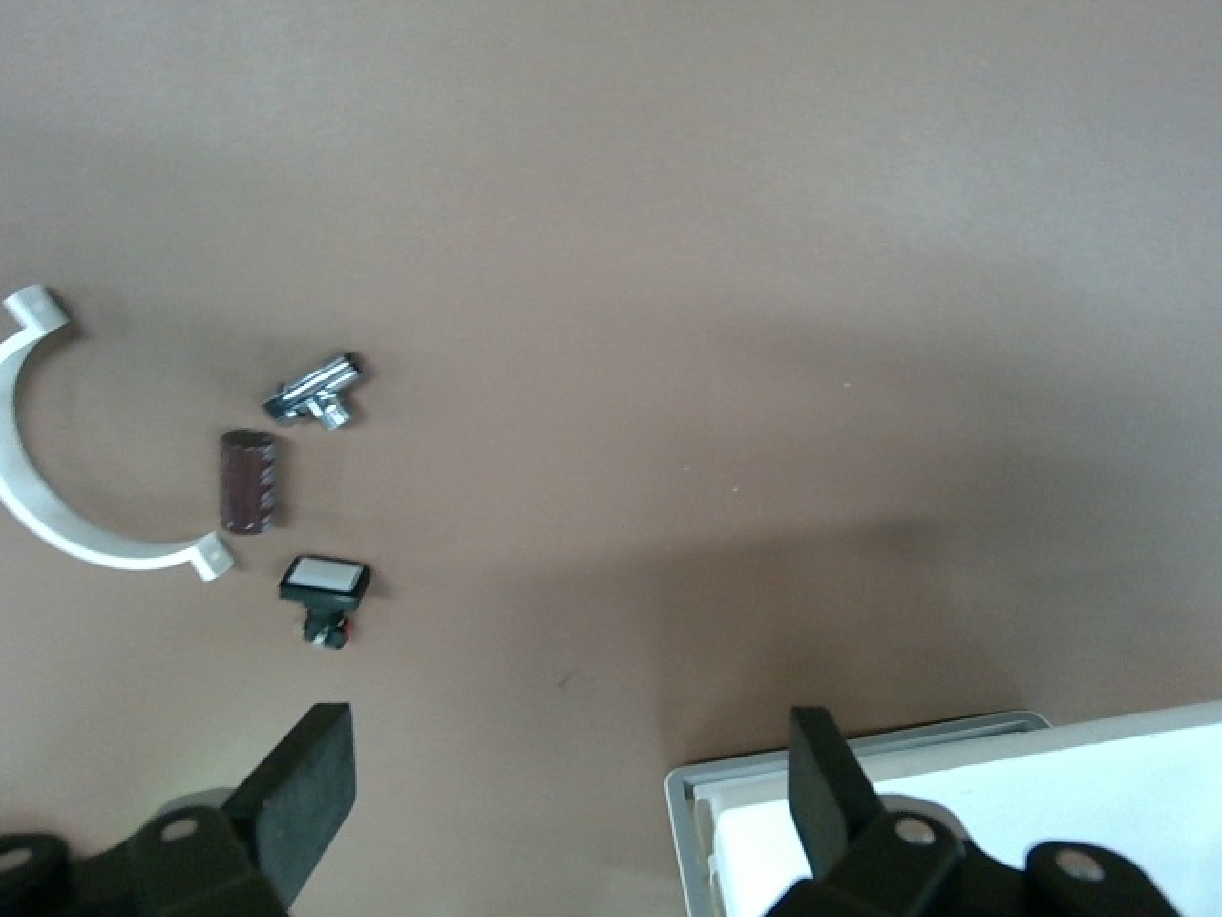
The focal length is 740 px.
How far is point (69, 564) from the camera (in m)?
0.492
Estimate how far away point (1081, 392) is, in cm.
46.4
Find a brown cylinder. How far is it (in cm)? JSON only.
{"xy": [252, 478], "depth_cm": 44.7}
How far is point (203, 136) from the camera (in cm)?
40.1
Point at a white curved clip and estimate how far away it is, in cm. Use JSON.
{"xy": [54, 522], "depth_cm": 46.4}
